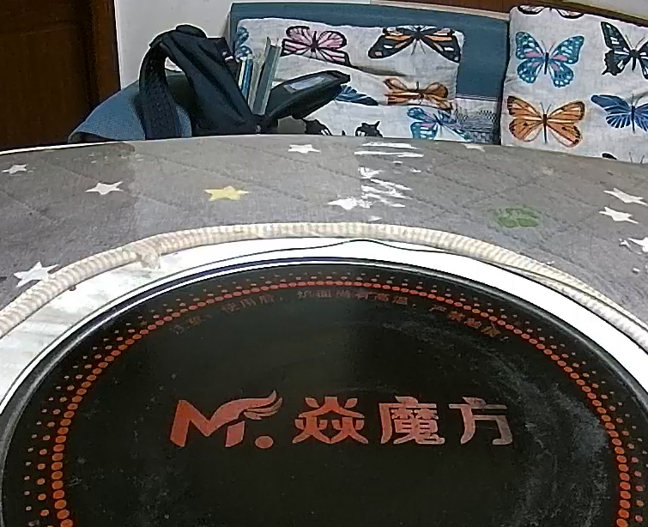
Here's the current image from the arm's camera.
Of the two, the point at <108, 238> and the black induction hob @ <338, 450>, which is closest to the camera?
The black induction hob @ <338, 450>, I think.

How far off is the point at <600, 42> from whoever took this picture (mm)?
Approximately 1616 mm.

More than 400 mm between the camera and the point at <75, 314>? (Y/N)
N

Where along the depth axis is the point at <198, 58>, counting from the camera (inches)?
43.8 in from the camera.

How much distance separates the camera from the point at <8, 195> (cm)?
38.7 cm from the camera.

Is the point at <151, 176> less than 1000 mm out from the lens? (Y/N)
Y

